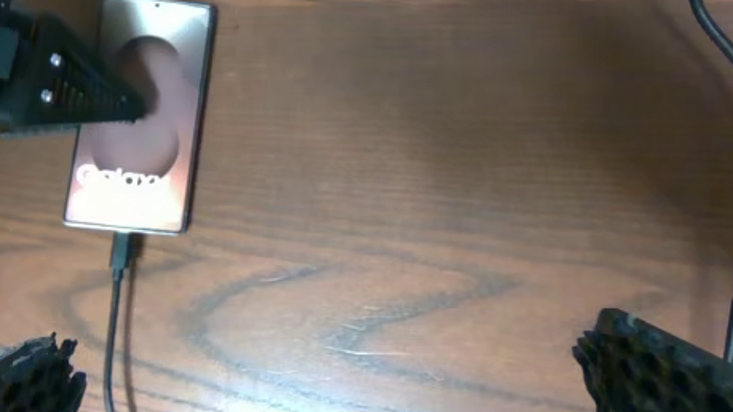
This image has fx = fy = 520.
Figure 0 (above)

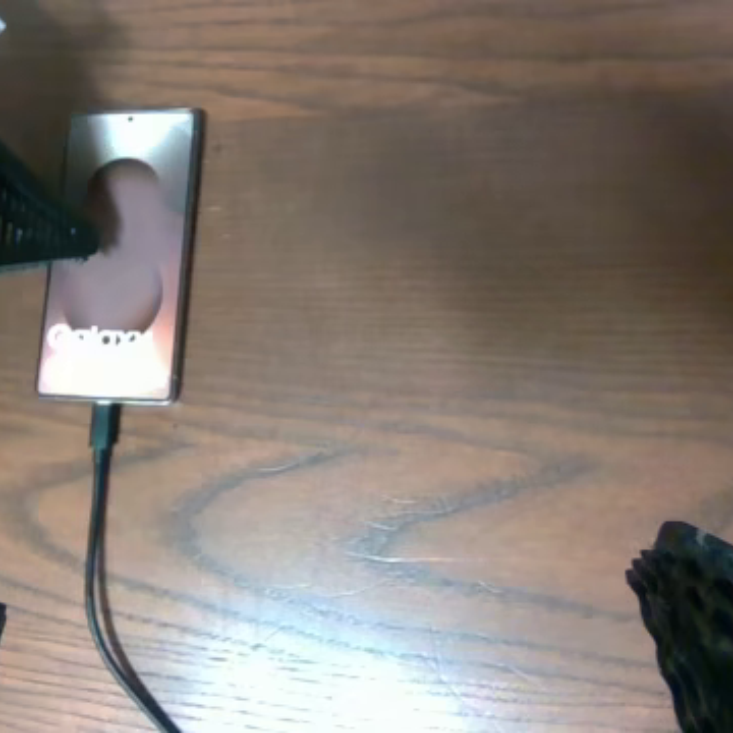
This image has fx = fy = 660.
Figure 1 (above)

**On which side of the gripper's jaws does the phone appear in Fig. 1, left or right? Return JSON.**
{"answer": "left"}

